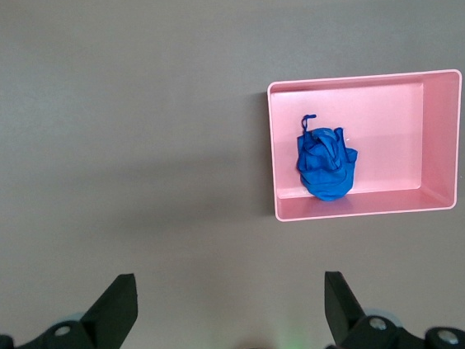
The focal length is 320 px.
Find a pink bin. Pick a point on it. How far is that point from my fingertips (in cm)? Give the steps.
Where the fingertips would meet: at (230, 278), depth: about 16.4 cm
Pink bin: at (399, 119), depth: about 62.5 cm
Ahead = object depth - fingertip depth = 62.5 - 16.4 = 46.1 cm
Right of the fingertips: about 30.1 cm
Down from the fingertips: about -14.4 cm
Total distance = sqrt(ahead^2 + right^2 + down^2) = sqrt(46.1^2 + 30.1^2 + (-14.4)^2) = 56.9 cm
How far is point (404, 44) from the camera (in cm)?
59.8
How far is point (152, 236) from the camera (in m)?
0.67
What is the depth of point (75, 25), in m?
0.59
